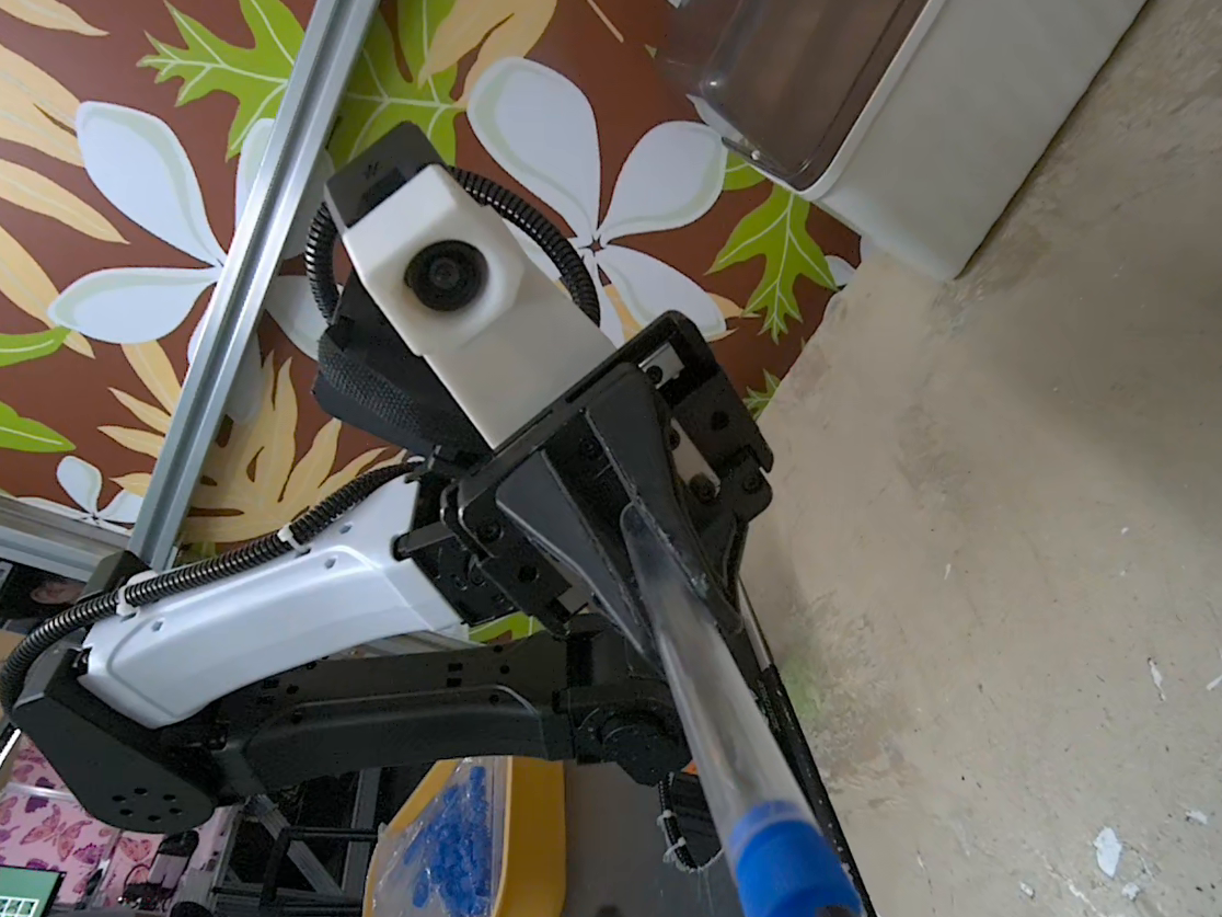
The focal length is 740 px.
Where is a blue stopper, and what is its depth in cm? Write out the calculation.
Position in the image: (787, 874)
Edges: (745, 913), (838, 862)
Apparent size = √((838 − 745)² + (913 − 862)²) = 106 px
Physical size ≈ 1.4 cm
Depth = focal length × physical size / apparent size = 740 × 1.4 / 106 = 9.8 cm
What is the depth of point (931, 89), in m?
0.429
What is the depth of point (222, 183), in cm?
52.6
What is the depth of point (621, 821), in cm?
63.2
